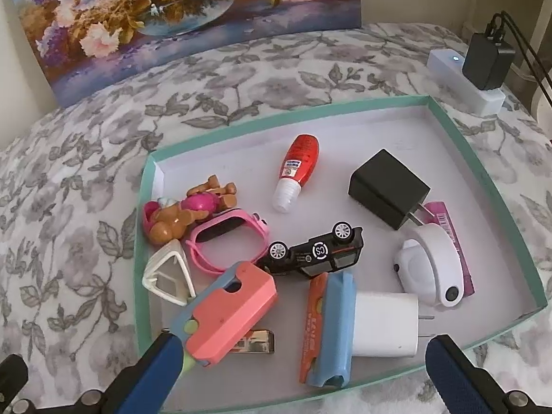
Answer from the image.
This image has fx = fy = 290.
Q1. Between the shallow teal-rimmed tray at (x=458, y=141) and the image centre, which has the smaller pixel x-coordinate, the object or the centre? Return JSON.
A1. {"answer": "the centre"}

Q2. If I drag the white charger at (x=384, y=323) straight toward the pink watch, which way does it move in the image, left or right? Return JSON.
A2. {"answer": "left"}

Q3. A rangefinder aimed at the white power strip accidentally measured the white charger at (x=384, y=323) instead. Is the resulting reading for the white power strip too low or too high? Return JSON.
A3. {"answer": "too low"}

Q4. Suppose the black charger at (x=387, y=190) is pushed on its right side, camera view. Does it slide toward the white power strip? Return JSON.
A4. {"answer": "no"}

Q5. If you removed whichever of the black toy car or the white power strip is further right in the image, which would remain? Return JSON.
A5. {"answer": "the black toy car"}

